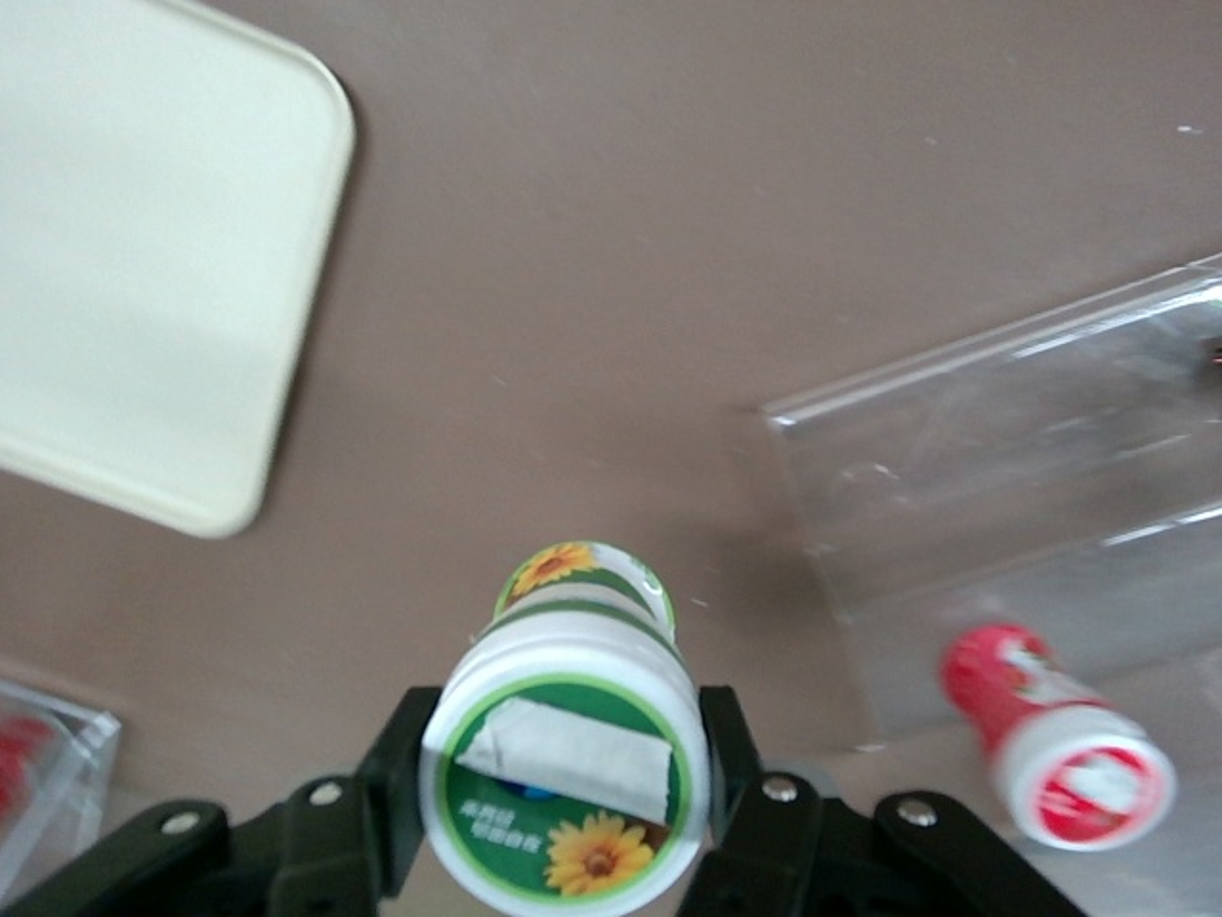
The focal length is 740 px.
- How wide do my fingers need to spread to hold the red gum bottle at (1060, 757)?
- 5.6 centimetres
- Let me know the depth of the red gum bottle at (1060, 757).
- 26.7 centimetres
